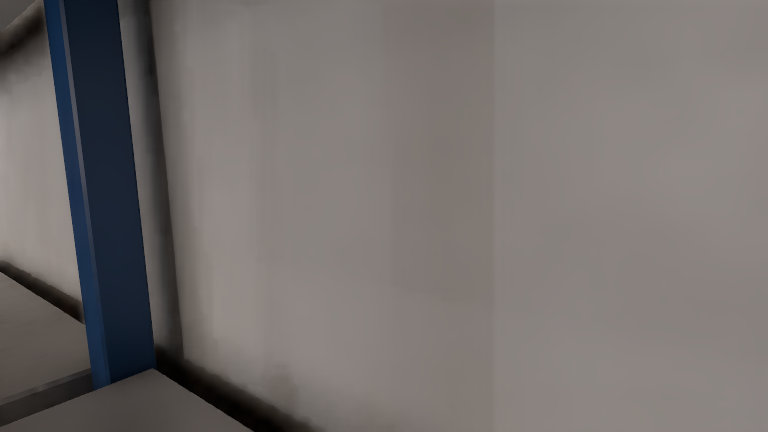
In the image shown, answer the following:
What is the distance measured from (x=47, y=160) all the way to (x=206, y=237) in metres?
0.368

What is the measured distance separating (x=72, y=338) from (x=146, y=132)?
8.18 inches

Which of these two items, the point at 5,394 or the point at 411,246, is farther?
the point at 5,394

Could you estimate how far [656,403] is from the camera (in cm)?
13.8

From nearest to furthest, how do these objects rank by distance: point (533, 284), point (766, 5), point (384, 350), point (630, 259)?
point (766, 5) → point (630, 259) → point (533, 284) → point (384, 350)

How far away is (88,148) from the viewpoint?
0.286 m

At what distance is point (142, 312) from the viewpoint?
320mm

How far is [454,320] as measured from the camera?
7.20 inches

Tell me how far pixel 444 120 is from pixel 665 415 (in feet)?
0.426

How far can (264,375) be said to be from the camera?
28.0 centimetres

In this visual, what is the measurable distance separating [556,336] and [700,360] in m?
0.043

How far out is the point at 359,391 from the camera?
225mm

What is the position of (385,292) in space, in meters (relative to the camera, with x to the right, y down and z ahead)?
(0.001, 0.037, 0.205)

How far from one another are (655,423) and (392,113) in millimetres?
153

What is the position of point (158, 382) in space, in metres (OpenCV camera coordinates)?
(-0.163, 0.120, 0.303)

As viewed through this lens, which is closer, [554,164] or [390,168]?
[554,164]

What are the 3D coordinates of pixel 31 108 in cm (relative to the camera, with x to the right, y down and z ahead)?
(-44.8, -13.7, 53.3)

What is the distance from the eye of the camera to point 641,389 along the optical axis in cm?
14.1

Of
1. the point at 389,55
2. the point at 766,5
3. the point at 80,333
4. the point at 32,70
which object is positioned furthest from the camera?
the point at 32,70

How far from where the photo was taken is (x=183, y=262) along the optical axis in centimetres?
33.1

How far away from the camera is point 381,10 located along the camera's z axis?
0.186 m

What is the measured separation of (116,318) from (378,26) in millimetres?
277

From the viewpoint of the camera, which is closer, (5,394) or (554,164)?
(554,164)
